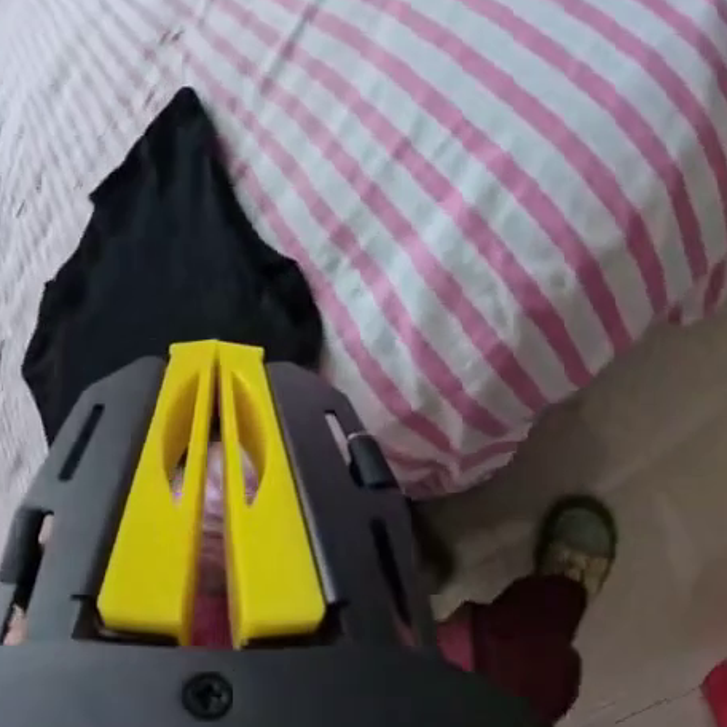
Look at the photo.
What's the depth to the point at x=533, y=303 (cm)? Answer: 27.6cm
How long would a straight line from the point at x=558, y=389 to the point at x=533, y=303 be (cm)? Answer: 8.0cm
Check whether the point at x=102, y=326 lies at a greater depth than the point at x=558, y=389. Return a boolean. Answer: True
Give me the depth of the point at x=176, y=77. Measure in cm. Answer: 42.2cm
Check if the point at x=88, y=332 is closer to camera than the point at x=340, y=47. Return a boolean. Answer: False
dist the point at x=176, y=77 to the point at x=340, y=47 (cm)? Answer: 24.0cm
